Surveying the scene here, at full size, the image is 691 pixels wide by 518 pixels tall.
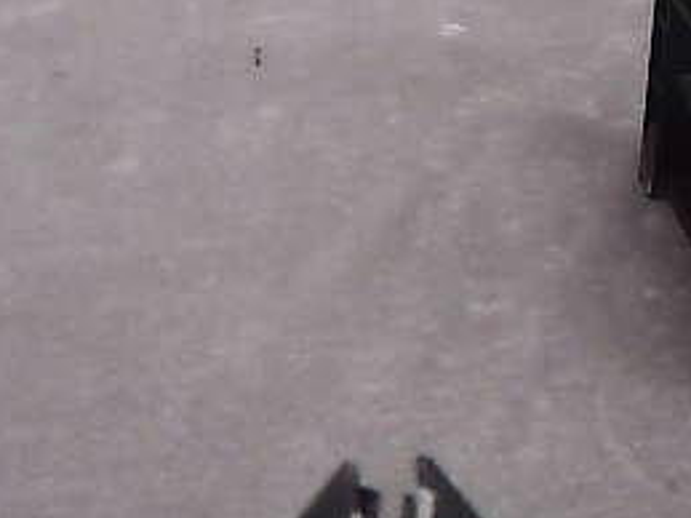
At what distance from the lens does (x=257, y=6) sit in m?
0.543

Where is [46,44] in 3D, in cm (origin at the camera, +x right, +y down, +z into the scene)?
(-12.9, -9.3, 52.5)

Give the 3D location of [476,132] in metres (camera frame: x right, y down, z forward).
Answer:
(0.048, -0.046, 0.439)

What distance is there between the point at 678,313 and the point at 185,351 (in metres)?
0.142

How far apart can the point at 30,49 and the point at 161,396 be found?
241 mm

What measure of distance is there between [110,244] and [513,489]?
0.164 m

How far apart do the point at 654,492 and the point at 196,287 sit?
153 millimetres

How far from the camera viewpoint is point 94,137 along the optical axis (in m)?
0.454

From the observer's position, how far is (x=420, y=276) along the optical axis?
1.215 feet

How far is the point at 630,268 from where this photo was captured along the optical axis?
367 millimetres

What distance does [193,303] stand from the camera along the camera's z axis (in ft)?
1.207

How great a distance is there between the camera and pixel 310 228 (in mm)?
397

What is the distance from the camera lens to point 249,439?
1.046 ft

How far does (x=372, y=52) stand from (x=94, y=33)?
12.6 centimetres

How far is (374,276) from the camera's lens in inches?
14.65

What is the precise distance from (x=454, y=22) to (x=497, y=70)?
0.159 feet

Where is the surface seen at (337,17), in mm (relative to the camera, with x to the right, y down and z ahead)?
(-4, -106, 526)

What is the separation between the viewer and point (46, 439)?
32.4 cm
